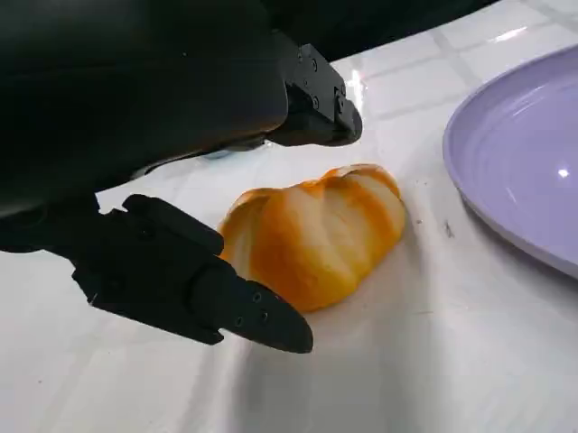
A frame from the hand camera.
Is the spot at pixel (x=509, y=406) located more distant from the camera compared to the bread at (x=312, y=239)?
no
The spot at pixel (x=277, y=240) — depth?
15.5 centimeters
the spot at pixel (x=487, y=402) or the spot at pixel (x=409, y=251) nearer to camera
the spot at pixel (x=487, y=402)
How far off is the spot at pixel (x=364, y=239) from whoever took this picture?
17.0 centimeters
